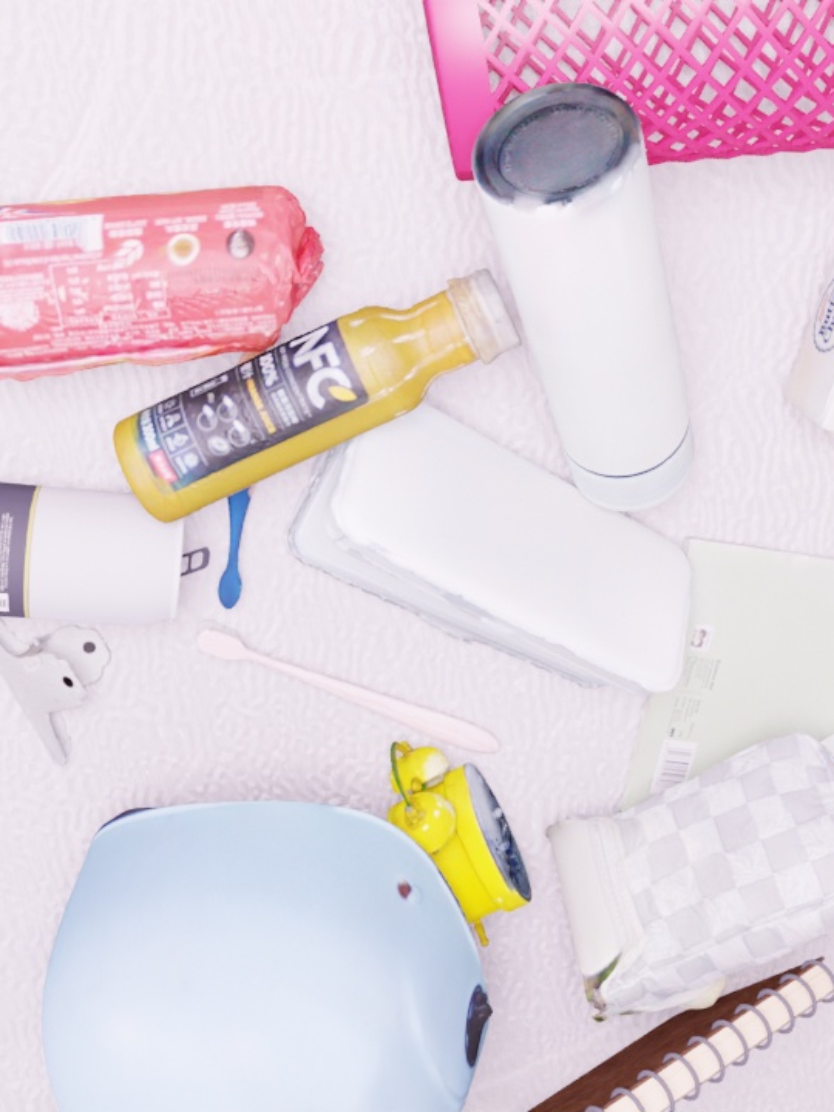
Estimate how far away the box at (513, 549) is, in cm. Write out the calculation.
Opposite edges: (318, 471), (686, 646)
Physical size across the view: about 21.3 cm
Apparent size = sqrt((686 - 318)^2 + (646 - 471)^2) = 407 px
Focal length: about 1420 px
Depth = focal length * physical size / apparent size = 1420 * 21.3 / 407 = 74.3 cm
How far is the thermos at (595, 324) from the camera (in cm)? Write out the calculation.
Opposite edges: (549, 84), (627, 513)
Physical size across the view: about 19.3 cm
Apparent size = sqrt((627 - 549)^2 + (513 - 84)^2) = 436 px
Depth = focal length * physical size / apparent size = 1420 * 19.3 / 436 = 62.9 cm
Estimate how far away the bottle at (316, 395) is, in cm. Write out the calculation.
Opposite edges: (126, 480), (504, 303)
Physical size across the view: about 19.1 cm
Apparent size = sqrt((504 - 126)^2 + (480 - 303)^2) = 417 px
Depth = focal length * physical size / apparent size = 1420 * 19.1 / 417 = 65.0 cm
